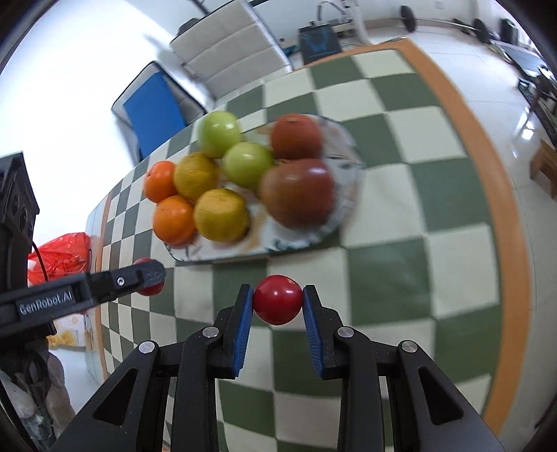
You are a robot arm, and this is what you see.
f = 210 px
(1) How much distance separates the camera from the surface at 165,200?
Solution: It's about 245 millimeters away.
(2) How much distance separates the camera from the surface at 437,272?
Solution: It's about 147 millimeters away.
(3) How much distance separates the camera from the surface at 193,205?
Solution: It's about 261 millimeters away.
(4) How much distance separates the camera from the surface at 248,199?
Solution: It's about 247 millimeters away.
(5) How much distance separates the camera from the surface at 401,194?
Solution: It's about 177 millimeters away.
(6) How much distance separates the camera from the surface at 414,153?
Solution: It's about 176 millimeters away.
